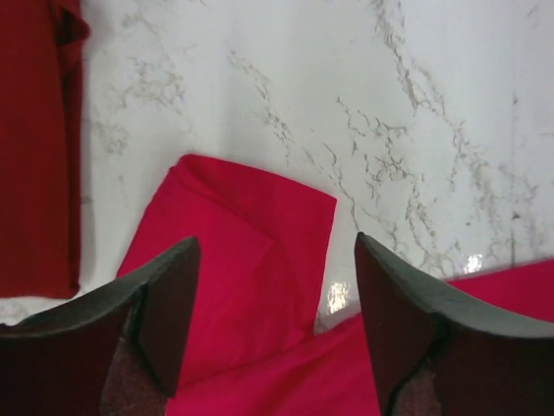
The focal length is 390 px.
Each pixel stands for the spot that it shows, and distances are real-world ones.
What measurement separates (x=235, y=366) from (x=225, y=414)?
31 millimetres

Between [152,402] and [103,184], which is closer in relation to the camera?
[152,402]

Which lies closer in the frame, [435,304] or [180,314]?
[435,304]

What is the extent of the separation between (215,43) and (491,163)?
0.208 metres

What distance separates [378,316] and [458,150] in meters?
0.193

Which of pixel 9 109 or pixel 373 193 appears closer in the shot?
pixel 9 109

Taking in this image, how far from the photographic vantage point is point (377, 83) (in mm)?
261

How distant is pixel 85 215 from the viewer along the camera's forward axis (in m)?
0.243

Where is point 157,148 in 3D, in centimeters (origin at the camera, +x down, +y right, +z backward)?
(-3.8, -7.7, -24.7)

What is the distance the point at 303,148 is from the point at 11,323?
215 millimetres

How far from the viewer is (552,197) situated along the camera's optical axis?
10.83 inches

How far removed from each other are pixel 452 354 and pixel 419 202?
0.213m

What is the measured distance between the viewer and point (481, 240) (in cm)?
27.1

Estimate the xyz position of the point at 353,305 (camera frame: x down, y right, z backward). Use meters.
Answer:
(0.066, 0.052, -0.262)

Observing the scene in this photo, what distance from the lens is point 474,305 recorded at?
82 millimetres

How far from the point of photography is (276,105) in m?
0.254

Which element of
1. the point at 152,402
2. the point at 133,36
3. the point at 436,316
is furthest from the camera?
the point at 133,36

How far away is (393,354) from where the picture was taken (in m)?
0.101

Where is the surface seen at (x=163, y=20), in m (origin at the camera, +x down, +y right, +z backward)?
(-0.122, -0.074, -0.246)

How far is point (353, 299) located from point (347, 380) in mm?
52

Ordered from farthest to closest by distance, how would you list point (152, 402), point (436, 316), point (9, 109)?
point (9, 109)
point (152, 402)
point (436, 316)

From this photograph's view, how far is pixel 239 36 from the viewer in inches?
9.87

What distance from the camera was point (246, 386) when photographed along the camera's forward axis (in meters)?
0.248
